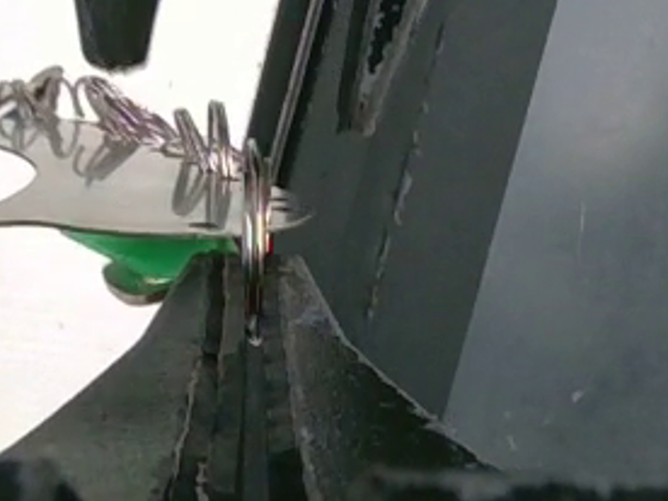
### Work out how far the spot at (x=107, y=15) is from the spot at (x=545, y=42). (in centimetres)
Approx. 44.1 centimetres

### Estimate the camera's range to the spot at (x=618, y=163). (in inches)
Approx. 23.4 inches

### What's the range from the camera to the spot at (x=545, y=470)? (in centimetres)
Approx. 61.3 centimetres

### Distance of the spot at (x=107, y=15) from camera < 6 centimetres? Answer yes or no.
No

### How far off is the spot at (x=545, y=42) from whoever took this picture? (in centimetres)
Approx. 54.5 centimetres

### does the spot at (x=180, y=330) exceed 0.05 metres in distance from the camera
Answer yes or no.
Yes

